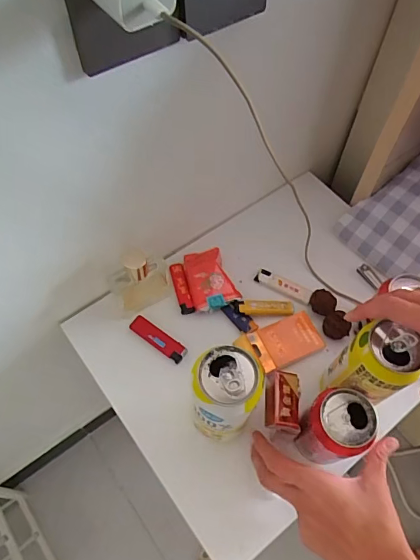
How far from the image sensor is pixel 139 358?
1.789 feet

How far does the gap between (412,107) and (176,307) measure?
37.7 centimetres

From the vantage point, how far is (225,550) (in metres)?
0.450

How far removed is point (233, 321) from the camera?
56.8 centimetres

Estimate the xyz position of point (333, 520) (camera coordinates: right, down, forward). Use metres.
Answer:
(0.110, 0.214, 0.383)

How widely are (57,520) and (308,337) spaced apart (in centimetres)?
76.9

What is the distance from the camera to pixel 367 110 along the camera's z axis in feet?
2.001

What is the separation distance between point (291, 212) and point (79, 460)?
69.9cm

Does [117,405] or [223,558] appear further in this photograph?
[117,405]

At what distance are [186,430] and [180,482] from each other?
0.054 metres

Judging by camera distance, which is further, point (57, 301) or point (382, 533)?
point (57, 301)

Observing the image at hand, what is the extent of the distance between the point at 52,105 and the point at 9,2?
0.402 ft

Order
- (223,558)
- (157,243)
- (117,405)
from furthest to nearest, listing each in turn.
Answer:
(157,243) → (117,405) → (223,558)

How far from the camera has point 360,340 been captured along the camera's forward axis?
403 millimetres

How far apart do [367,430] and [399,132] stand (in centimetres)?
36.4

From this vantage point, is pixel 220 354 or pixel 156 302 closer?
pixel 220 354

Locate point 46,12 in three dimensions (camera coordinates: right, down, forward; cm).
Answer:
(-11.2, -18.3, 29.4)

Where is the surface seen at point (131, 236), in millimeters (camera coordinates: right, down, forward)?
(-101, -55, 550)

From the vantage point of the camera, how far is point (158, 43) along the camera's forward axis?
359mm

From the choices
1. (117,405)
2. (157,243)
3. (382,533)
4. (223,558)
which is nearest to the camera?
(382,533)

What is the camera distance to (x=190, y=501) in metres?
0.472

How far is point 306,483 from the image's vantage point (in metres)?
0.399

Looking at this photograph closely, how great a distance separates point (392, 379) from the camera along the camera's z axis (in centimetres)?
38.4
